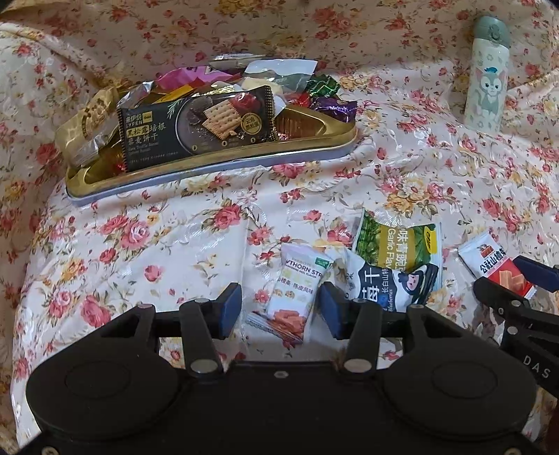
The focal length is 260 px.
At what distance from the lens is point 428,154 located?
0.242m

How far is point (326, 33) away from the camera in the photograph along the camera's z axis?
277mm

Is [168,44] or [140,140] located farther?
[168,44]

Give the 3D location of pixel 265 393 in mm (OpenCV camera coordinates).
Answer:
(-4, 38, 51)

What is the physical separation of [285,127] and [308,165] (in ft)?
0.140

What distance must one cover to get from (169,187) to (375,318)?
0.188 metres

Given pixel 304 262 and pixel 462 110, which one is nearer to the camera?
pixel 304 262

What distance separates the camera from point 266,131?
21.7cm

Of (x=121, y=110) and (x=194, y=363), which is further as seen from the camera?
(x=121, y=110)

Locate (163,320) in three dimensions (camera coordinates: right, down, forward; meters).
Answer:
(-0.045, 0.035, 0.087)

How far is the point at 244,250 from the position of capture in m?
0.186

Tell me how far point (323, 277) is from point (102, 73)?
0.379 m

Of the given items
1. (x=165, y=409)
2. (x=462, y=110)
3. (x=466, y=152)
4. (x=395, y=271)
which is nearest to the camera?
(x=165, y=409)

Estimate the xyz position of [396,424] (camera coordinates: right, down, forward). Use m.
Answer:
(0.024, 0.041, 0.039)

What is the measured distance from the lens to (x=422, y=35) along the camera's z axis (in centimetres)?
26.9

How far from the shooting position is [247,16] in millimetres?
243

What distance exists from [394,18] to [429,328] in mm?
378

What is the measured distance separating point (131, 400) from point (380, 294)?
0.128 meters

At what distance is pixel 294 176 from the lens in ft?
0.704

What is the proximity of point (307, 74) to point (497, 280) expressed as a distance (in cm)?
26.4

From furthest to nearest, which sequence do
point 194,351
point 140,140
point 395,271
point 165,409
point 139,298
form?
1. point 140,140
2. point 139,298
3. point 395,271
4. point 194,351
5. point 165,409

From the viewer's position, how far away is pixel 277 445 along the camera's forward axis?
0.120 feet

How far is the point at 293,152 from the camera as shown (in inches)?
8.23
